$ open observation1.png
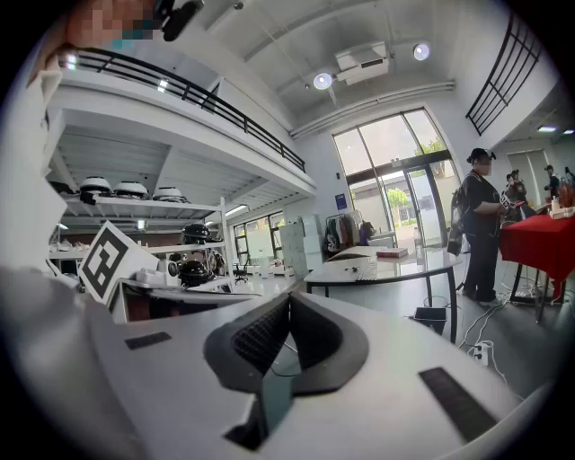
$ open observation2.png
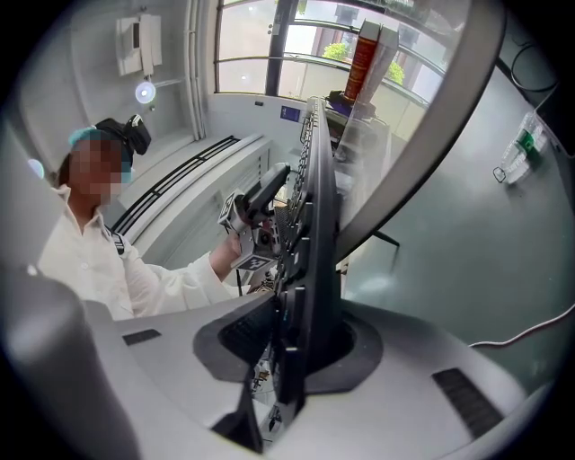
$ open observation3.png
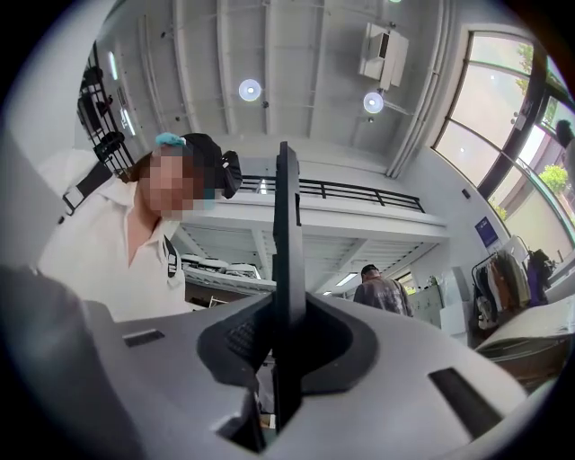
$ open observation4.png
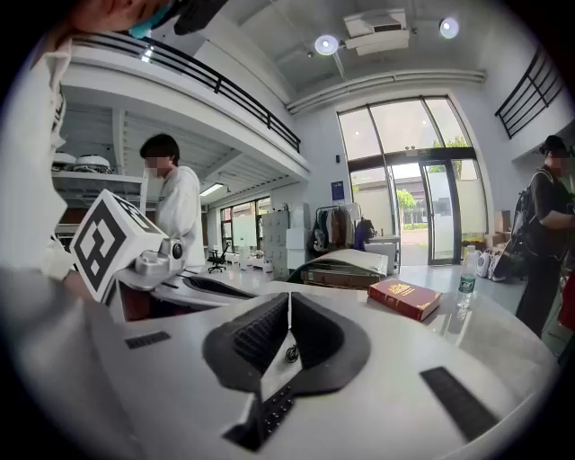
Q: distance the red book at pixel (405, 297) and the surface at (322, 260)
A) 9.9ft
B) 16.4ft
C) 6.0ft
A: C) 6.0ft
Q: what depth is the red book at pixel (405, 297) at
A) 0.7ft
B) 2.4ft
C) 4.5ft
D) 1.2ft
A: D) 1.2ft
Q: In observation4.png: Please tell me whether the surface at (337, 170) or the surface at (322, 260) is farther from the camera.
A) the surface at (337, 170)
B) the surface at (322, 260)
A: A) the surface at (337, 170)
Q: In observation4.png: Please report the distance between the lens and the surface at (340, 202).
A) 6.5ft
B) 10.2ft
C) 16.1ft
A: B) 10.2ft
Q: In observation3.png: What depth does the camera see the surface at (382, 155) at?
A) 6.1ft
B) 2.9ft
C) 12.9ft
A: C) 12.9ft
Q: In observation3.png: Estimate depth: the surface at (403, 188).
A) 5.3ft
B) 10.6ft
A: B) 10.6ft
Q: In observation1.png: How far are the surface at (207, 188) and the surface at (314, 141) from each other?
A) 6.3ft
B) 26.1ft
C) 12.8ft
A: C) 12.8ft
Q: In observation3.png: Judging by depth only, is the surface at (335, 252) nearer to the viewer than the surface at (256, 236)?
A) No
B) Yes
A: A) No
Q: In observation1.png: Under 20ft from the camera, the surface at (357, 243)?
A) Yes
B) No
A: A) Yes
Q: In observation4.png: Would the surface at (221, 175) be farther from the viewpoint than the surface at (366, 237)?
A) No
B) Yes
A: B) Yes
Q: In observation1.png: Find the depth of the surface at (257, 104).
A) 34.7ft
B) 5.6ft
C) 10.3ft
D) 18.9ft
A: C) 10.3ft
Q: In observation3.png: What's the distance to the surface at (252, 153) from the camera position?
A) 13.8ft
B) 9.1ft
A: A) 13.8ft
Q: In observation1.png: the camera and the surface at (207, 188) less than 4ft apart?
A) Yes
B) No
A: B) No
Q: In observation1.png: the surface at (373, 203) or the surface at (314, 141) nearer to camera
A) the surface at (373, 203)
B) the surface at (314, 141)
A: A) the surface at (373, 203)
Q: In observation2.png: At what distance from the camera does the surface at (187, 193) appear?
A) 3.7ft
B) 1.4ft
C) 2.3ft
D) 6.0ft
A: D) 6.0ft
